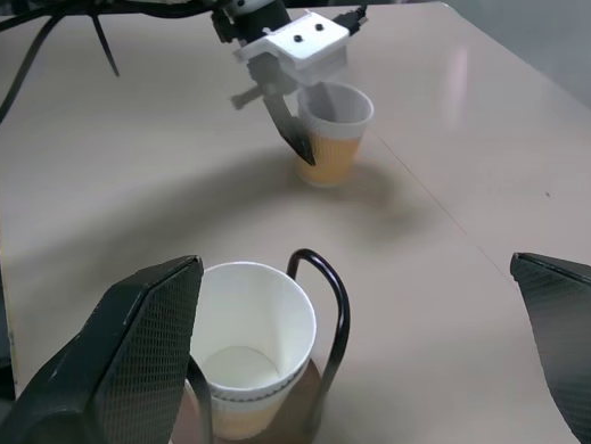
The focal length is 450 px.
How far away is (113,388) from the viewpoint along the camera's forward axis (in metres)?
0.06

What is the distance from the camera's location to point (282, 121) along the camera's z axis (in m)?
0.40

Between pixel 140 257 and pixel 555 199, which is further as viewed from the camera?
pixel 555 199

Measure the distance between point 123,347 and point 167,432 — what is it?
0.97 inches

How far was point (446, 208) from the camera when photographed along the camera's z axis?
461 millimetres

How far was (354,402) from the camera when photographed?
305 millimetres

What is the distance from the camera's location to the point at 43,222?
389 mm

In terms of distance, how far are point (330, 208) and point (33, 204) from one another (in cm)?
26.7

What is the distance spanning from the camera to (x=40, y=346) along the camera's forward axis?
315 millimetres

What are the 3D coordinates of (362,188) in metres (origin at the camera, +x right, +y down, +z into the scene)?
(0.070, -0.035, 0.465)

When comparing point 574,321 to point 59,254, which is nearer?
point 574,321

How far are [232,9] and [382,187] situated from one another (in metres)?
0.23

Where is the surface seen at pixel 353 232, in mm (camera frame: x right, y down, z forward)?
(55, 10, 420)

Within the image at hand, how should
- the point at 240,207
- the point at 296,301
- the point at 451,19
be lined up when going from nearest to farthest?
the point at 296,301 < the point at 240,207 < the point at 451,19

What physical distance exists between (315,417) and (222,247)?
0.534 feet

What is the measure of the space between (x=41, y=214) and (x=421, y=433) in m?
0.35

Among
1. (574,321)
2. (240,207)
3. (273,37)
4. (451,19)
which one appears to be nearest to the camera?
(574,321)

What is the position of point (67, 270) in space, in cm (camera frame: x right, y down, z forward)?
(-17.9, 3.8, 35.9)

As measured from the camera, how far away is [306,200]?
1.450ft

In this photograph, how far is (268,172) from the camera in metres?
0.46

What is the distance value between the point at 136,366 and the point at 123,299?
1.1 cm

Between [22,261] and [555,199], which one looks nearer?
[22,261]

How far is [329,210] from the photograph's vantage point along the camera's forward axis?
1.433ft
